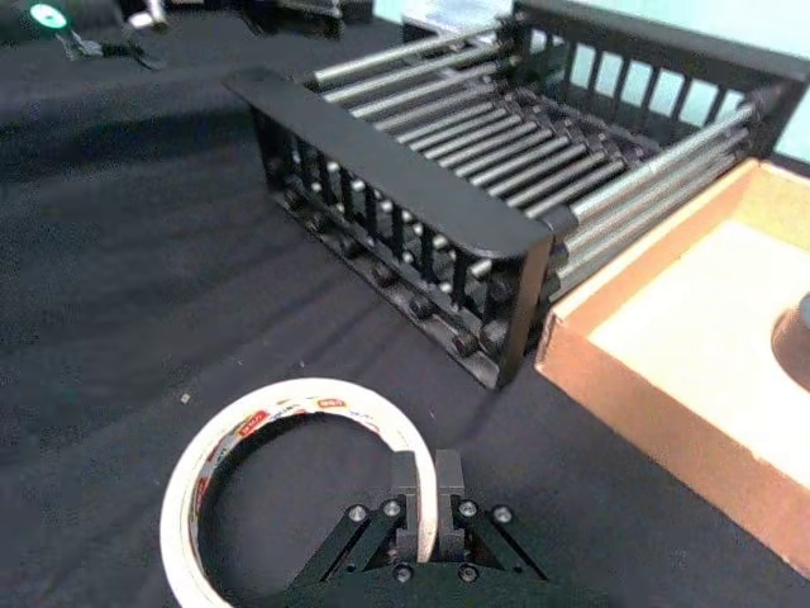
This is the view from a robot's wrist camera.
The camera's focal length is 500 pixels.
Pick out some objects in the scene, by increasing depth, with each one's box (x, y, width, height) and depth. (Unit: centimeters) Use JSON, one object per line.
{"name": "cardboard box", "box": [537, 161, 273, 415], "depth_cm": 24.9}
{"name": "black dish rack", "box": [227, 0, 583, 388], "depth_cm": 33.8}

